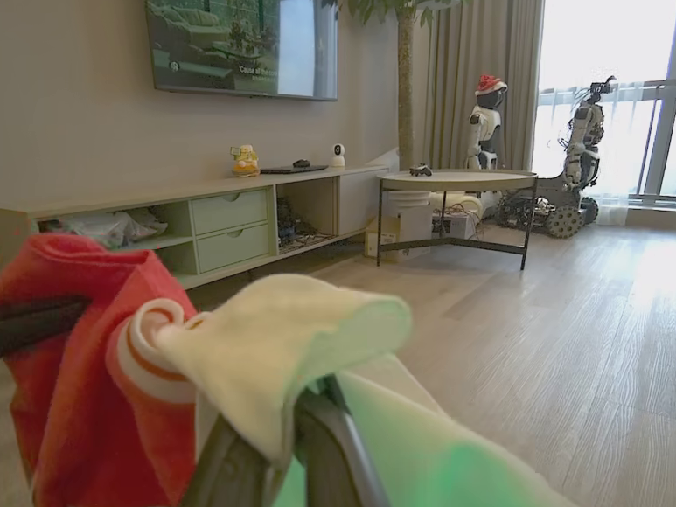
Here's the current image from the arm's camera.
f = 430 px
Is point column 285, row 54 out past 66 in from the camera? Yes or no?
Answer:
Yes.
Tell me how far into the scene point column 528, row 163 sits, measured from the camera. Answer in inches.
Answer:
136.2 in.
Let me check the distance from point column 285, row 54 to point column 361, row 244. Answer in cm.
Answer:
roughly 120.7 cm
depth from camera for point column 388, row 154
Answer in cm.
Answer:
Estimated at 319.3 cm.
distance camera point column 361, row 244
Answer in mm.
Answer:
It's about 2845 mm away.
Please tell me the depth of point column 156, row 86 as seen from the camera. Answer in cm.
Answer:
Estimated at 178.5 cm.
